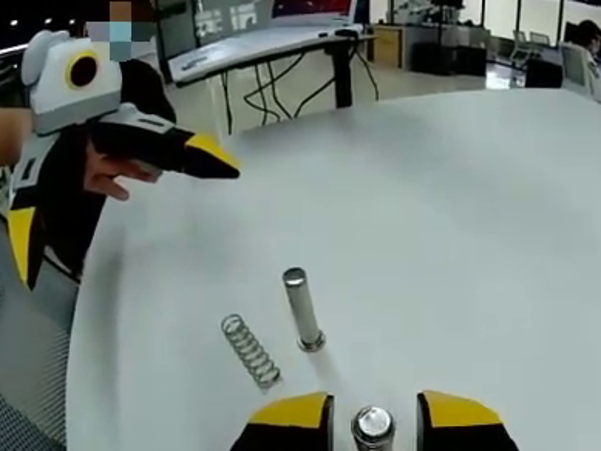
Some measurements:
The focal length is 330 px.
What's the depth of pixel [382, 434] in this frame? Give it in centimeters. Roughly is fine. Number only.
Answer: 9
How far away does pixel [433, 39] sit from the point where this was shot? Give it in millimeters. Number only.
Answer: 4049
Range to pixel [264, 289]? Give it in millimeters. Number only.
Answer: 235
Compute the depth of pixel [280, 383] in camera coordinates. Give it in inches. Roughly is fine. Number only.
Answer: 7
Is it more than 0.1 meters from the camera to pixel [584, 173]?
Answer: Yes.
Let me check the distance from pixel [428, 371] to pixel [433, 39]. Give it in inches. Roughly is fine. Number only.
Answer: 204
